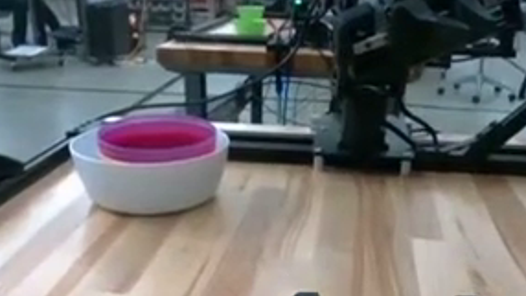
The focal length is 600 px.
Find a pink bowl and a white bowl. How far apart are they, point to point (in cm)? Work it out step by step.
Pink bowl: at (171, 131), depth ≈ 66.6 cm
White bowl: at (135, 188), depth ≈ 57.2 cm
Difference in the image plane ≈ 7.1 cm
Depth difference = 66.6 − 57.2 = 9.4 cm
Distance = √(difference in the image plane² + depth difference²) = √(7.1² + 9.4²) = 11.8 cm
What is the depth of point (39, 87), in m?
4.53
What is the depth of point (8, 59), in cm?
509.7
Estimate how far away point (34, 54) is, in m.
4.85
